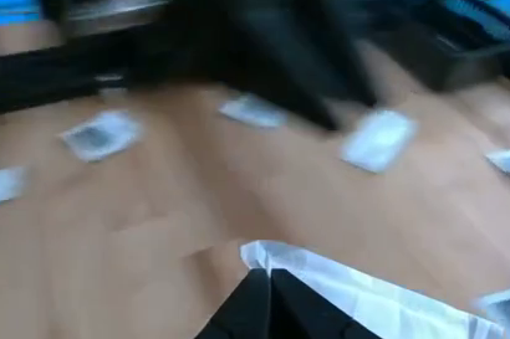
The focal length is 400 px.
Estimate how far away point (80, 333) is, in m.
0.252
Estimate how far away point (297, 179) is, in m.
0.335
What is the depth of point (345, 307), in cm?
26.5
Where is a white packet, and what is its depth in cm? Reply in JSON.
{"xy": [381, 138], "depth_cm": 36.8}
